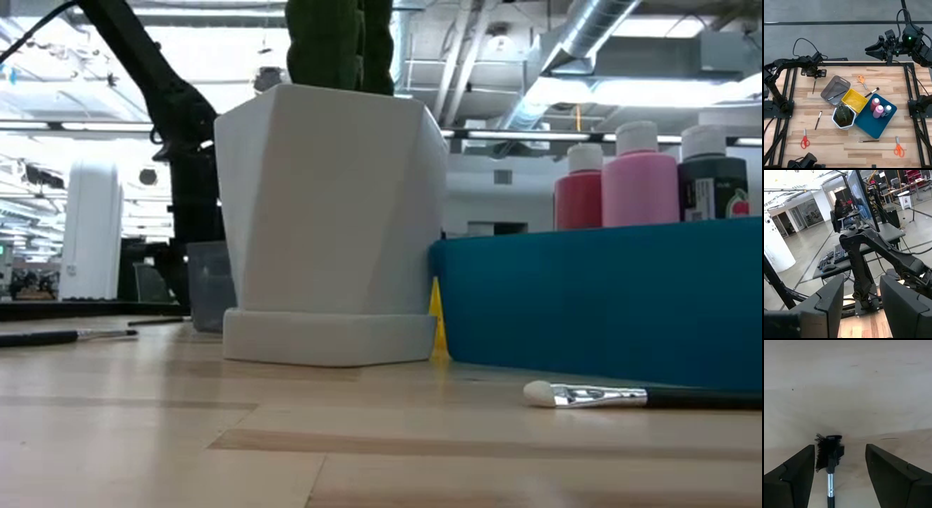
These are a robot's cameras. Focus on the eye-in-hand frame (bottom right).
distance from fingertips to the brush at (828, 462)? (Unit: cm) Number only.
1.5
